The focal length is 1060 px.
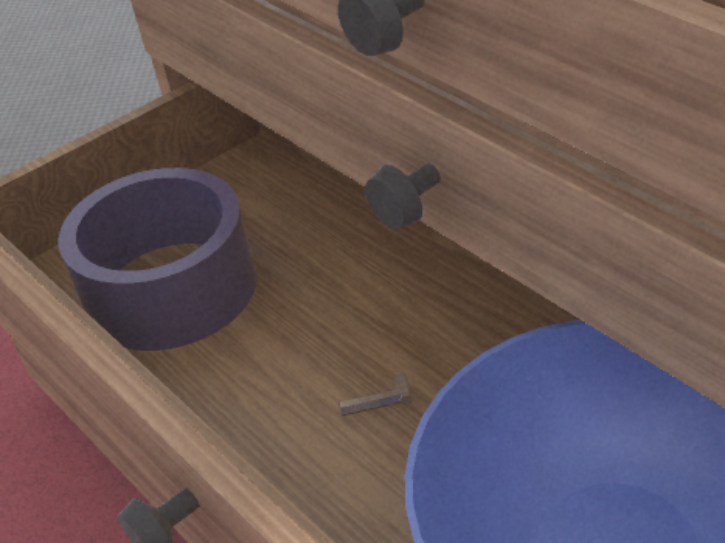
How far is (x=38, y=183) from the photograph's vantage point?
607mm

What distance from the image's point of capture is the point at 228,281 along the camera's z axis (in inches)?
21.83

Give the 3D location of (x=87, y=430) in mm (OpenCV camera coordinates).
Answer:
(-157, 91, 621)

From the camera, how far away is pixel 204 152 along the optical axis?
0.675 metres

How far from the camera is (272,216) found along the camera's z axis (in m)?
0.631

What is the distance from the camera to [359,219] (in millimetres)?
619

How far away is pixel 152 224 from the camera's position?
0.609m

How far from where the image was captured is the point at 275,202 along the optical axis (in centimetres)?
64.0

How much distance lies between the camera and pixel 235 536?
1.388 feet

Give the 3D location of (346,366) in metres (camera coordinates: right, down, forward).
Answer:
(-0.008, 0.048, 0.533)

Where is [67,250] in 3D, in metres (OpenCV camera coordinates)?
(-0.149, -0.011, 0.552)

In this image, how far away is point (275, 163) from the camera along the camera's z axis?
67.0 cm
